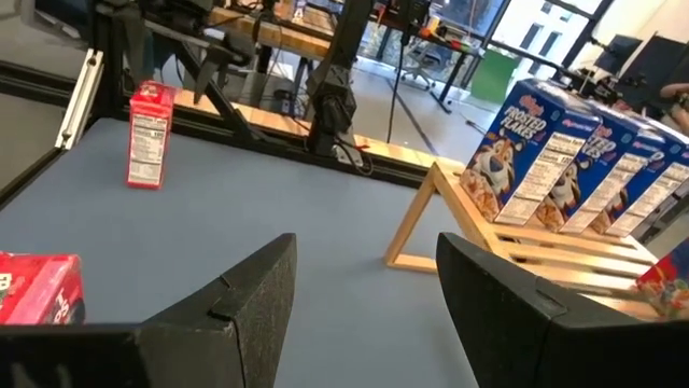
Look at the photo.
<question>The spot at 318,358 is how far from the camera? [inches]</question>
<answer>13.9 in</answer>
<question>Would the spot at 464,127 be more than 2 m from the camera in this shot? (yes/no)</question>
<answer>Yes</answer>
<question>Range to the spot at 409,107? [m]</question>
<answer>4.139 m</answer>
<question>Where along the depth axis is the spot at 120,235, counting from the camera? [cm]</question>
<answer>39.6 cm</answer>
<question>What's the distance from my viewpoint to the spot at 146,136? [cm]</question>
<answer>42.4 cm</answer>
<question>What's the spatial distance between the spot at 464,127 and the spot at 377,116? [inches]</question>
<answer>51.5 in</answer>
